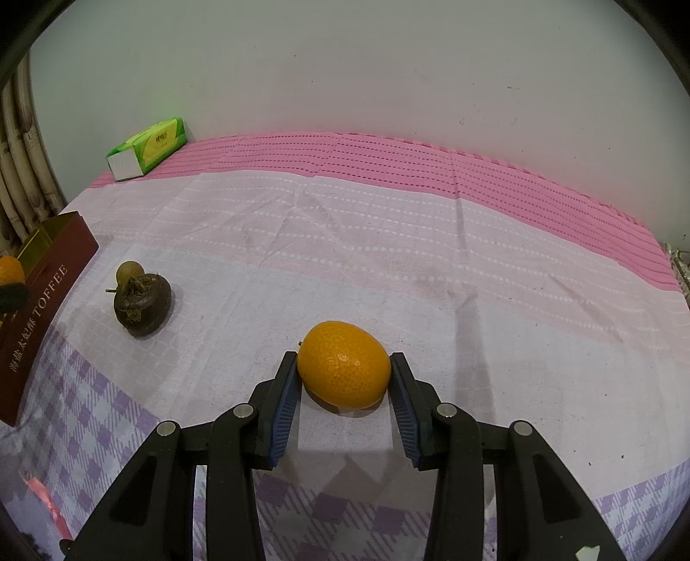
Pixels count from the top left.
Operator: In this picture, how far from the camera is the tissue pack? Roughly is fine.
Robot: 298 millimeters
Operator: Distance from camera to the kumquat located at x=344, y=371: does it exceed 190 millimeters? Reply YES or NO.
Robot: NO
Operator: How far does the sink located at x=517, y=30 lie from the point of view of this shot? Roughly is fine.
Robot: no sink in view
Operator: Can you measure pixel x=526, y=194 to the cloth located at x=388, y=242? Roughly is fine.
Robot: 217 millimeters
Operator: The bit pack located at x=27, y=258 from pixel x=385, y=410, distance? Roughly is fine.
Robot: can't see any bit pack
